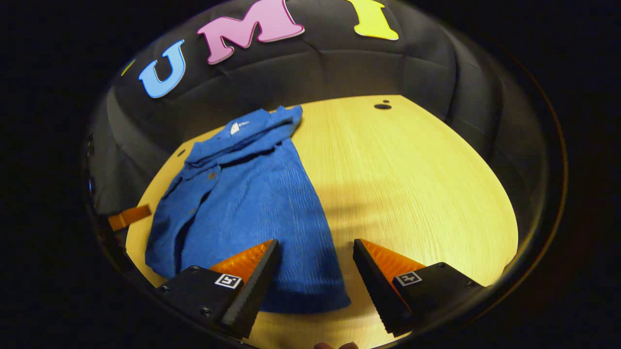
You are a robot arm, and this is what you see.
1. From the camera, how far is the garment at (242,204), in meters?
~0.209 meters.
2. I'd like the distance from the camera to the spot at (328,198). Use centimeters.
~19.9 centimeters.
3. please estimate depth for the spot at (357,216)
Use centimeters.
~16.9 centimeters.
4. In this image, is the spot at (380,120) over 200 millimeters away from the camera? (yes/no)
Yes.
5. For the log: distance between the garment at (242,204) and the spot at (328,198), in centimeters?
~12.4 centimeters.
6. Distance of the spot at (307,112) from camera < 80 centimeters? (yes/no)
Yes.
